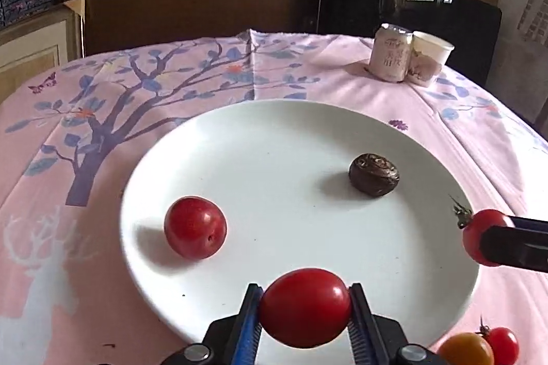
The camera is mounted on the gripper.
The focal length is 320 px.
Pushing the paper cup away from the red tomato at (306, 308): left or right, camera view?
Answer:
right
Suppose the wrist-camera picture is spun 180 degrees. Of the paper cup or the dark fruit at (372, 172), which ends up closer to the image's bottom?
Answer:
the paper cup
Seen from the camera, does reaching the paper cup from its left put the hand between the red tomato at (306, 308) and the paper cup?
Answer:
yes
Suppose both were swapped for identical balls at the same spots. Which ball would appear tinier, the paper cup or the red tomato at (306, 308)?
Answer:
the paper cup
